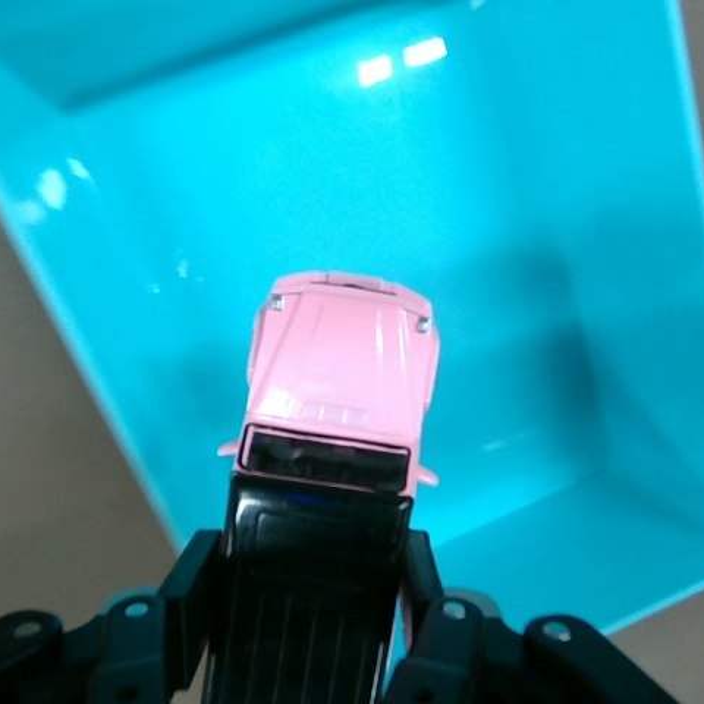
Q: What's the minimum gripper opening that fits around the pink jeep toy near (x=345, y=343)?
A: Roughly 1.9 in.
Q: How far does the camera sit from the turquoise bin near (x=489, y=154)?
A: Roughly 11.5 in.
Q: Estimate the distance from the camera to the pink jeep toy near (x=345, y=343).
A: Roughly 5.8 in.
